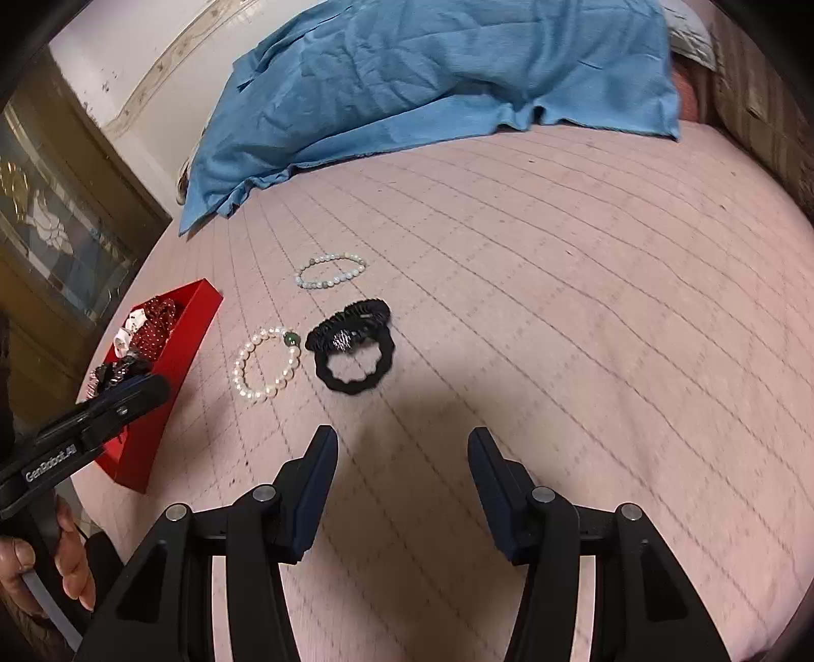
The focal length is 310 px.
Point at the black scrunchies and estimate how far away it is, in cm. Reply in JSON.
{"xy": [355, 347], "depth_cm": 20.8}
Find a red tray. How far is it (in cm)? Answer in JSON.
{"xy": [173, 367], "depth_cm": 25.1}
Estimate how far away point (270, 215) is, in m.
0.40
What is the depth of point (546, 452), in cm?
13.1
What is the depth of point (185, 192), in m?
0.63
